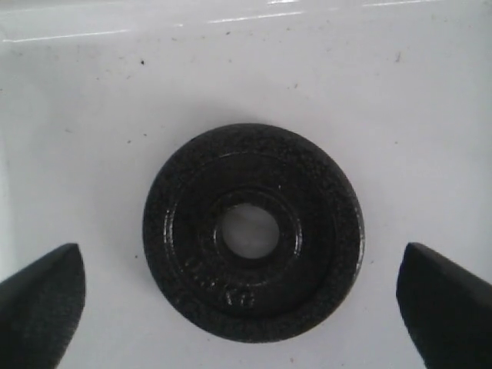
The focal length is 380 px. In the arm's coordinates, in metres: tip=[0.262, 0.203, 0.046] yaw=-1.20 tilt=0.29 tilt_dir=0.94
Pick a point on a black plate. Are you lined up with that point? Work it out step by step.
Black plate: at (253, 231)
Where the gripper would land: (259, 226)
Error right in the picture ≈ -0.003 m
Error up in the picture ≈ -0.002 m
Picture right, in the arm's axes = (cos(yaw), sin(yaw)) = (cos(-1.20), sin(-1.20)) = (0.362, -0.932)
Picture up, in the arm's axes = (-sin(yaw), cos(yaw)) = (0.932, 0.362)
Move = error right × picture right + error up × picture up = -0.003 × (0.362, -0.932) + (-0.002) × (0.932, 0.362) = (-0.003, 0.002) m
Target = tip + move = (0.262, 0.203) + (-0.003, 0.002) = (0.259, 0.205) m
Distance to move = √((-0.003)² + 0.002²) = 0.004 m
Lined up (within 0.02 m)? 0.004 < 0.02, so yes
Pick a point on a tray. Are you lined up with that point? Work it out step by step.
Tray: at (384, 77)
Where the gripper would land: (259, 226)
Error right in the picture ≈ 0.049 m
Error up in the picture ≈ 0.067 m
Picture right, in the arm's axes = (cos(yaw), sin(yaw)) = (cos(-1.20), sin(-1.20)) = (0.362, -0.932)
Picture up, in the arm's axes = (-sin(yaw), cos(yaw)) = (0.932, 0.362)
Move = error right × picture right + error up × picture up = 0.049 × (0.362, -0.932) + 0.067 × (0.932, 0.362) = (0.080, -0.021) m
Target = tip + move = (0.262, 0.203) + (0.080, -0.021) = (0.342, 0.182) m
Distance to move = √(0.080² + (-0.021)²) = 0.083 m
Lined up (within 0.02 m)? 0.083 ≥ 0.02, so no
